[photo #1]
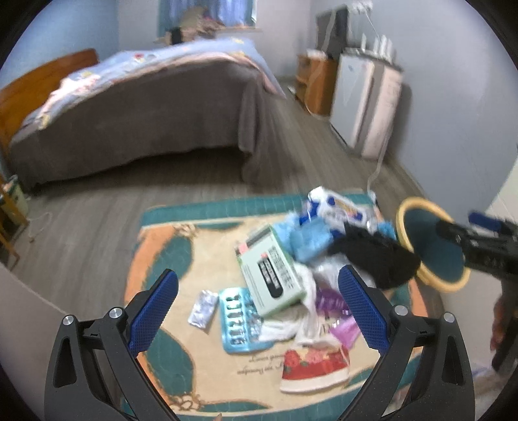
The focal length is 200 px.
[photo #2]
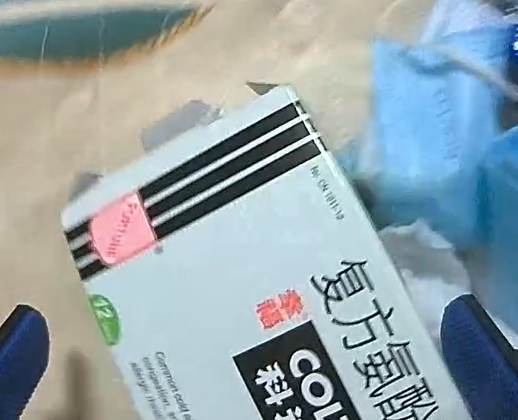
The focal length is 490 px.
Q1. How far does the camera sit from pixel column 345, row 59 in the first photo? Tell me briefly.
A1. About 32.8 in from the camera.

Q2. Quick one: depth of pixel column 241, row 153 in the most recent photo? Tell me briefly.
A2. About 4.8 in from the camera.

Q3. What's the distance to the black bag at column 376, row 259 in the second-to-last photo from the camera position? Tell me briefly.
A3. The depth is 9.6 in.

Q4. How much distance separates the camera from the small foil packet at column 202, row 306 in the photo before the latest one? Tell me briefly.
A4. Around 10.2 in.

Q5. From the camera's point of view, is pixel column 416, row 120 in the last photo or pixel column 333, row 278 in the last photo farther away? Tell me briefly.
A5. Pixel column 416, row 120 in the last photo, it's more distant.

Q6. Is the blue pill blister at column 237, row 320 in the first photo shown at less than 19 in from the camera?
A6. Yes

